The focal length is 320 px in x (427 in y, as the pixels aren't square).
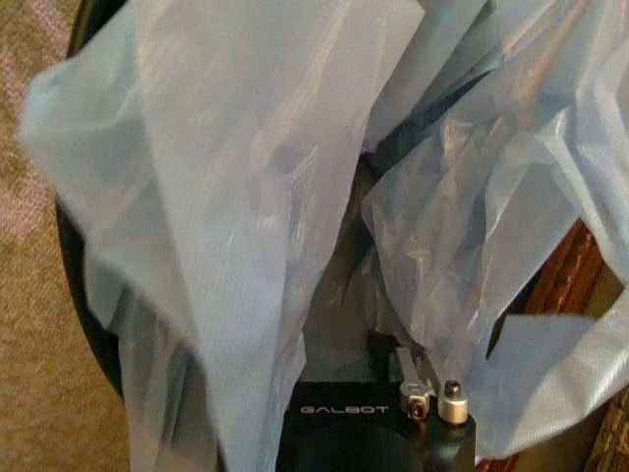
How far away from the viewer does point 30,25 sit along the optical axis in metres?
0.270

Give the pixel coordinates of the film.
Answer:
[236, 197]

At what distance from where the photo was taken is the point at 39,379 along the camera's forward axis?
1.052 feet

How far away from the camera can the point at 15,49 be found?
26.7cm

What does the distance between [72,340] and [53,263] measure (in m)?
0.065

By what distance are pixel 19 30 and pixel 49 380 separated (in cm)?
24.7

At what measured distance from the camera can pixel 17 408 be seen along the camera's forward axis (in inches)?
12.46

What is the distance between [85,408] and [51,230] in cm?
15.1

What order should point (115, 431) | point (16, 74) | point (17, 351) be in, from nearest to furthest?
point (16, 74) < point (17, 351) < point (115, 431)

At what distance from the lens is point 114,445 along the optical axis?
0.369m

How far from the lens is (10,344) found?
0.303 metres

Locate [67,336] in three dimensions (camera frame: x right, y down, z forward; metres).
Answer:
(-0.259, 0.072, 0.326)

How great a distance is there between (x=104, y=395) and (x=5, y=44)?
26.8 centimetres

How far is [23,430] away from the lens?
32.2 centimetres

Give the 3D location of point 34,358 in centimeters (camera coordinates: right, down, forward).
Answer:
(-28.3, 8.6, 31.5)

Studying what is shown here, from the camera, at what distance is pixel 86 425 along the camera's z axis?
35.0 cm

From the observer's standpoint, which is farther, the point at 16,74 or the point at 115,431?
the point at 115,431
